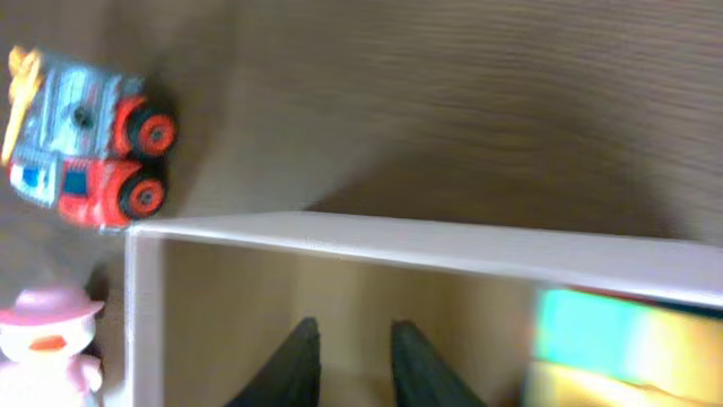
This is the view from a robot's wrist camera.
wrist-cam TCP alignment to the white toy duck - left by 23.0 cm and down by 16.1 cm
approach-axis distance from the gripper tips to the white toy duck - 12.0 cm
